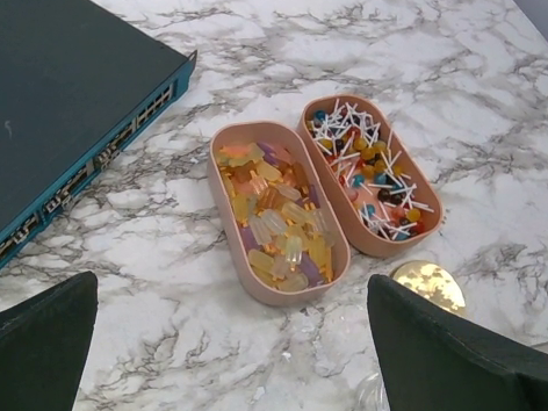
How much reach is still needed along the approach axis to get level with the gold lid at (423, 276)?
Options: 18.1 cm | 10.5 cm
18.1 cm

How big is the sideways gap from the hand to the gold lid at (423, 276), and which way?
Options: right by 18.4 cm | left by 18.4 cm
right by 18.4 cm

